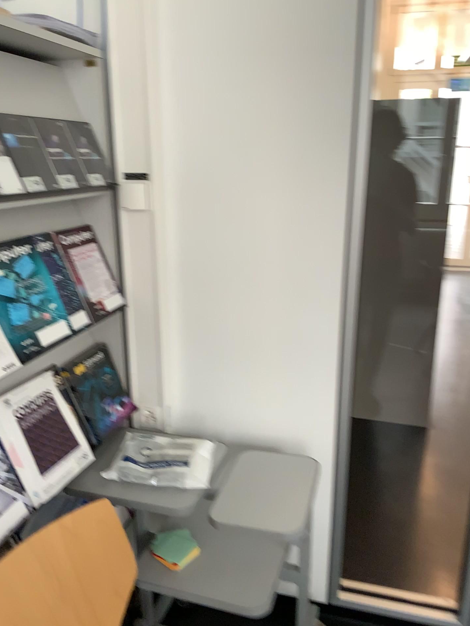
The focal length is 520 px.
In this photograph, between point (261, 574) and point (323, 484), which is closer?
point (261, 574)

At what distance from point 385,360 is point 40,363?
237 cm

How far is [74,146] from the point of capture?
4.45ft

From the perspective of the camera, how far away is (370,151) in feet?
6.31

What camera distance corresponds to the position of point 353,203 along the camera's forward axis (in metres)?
1.46

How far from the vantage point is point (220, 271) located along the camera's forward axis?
1.64m

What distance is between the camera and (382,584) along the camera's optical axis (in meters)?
2.03

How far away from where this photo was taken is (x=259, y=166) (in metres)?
1.51

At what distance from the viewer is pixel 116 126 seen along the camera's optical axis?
1506 mm

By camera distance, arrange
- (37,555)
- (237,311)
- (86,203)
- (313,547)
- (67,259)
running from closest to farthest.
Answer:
(37,555) → (67,259) → (86,203) → (237,311) → (313,547)

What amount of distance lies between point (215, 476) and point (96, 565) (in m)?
0.40

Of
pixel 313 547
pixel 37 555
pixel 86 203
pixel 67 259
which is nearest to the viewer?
pixel 37 555

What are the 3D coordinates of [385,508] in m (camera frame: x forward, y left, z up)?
(2.51, -0.72, -0.94)

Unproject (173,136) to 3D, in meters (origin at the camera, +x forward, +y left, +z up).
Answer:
(1.56, 0.19, 0.53)

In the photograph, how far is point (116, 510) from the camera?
1.74m

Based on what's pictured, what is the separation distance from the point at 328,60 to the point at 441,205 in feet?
5.66

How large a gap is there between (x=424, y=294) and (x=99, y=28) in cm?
225

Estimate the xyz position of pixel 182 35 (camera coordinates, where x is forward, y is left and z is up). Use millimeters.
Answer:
(1478, 148, 789)

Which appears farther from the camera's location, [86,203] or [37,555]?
[86,203]

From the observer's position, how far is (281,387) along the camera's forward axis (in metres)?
1.69

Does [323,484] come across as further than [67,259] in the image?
Yes

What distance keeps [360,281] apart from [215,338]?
498 millimetres

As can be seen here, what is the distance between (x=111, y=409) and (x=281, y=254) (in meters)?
0.71
